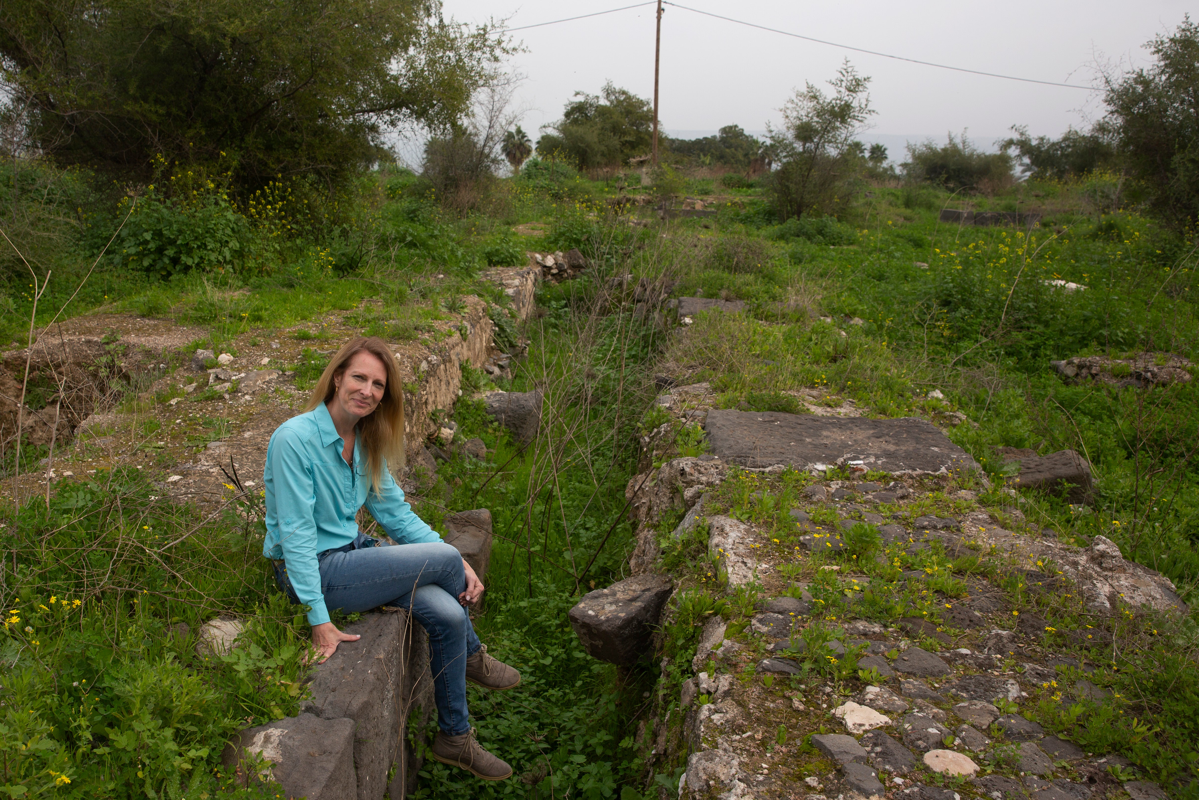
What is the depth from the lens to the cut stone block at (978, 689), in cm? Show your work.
Edge pixels: (942, 688), (1024, 695)
Physical span across the line of sight: about 30.8 cm
Apparent span = sqrt((1024 - 942)^2 + (695 - 688)^2) = 82 px
Focal length: about 670 px
Depth = focal length * physical span / apparent span = 670 * 30.8 / 82 = 251.7 cm
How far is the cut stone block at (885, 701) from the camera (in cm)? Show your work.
Edge pixels: (861, 698), (907, 704)
Physical span across the line of sight: about 16.8 cm
Apparent span = sqrt((907 - 861)^2 + (704 - 698)^2) = 46 px
Depth = focal length * physical span / apparent span = 670 * 16.8 / 46 = 244.7 cm
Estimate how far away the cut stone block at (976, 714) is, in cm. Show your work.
Edge pixels: (952, 707), (988, 727)
Physical span across the line of sight: about 14.3 cm
Apparent span = sqrt((988 - 952)^2 + (727 - 707)^2) = 41 px
Depth = focal length * physical span / apparent span = 670 * 14.3 / 41 = 233.7 cm
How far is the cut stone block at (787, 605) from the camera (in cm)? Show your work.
Edge pixels: (765, 603), (810, 609)
Physical span across the line of sight: about 19.8 cm
Apparent span = sqrt((810 - 765)^2 + (609 - 603)^2) = 45 px
Depth = focal length * physical span / apparent span = 670 * 19.8 / 45 = 294.8 cm
